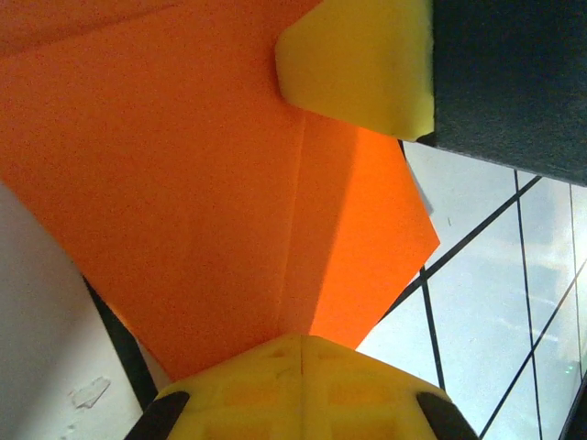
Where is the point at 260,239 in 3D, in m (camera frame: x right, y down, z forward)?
(-0.007, 0.004, 0.088)

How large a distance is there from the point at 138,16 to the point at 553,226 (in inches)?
10.57

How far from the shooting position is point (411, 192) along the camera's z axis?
0.418 feet

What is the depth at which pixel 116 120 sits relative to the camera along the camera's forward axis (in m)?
0.065

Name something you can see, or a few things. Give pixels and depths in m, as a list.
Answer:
- table [486,302]: 0.175 m
- paper [183,183]: 0.075 m

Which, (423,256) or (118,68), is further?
(423,256)

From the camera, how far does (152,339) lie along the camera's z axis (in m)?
0.072

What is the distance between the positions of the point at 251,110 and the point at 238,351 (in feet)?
0.185

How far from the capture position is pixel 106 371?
6.8cm

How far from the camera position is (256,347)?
0.272 feet

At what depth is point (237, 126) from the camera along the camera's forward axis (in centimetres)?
8.2

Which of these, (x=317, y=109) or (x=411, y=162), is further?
(x=411, y=162)

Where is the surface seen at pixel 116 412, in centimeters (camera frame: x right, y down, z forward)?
(-3.4, 3.7, 6.9)

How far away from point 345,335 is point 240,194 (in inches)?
2.16

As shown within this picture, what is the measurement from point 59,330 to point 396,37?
7.7cm

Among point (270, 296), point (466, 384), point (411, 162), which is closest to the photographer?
point (270, 296)

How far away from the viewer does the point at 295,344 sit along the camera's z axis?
0.276 feet

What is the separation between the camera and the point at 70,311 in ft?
0.208
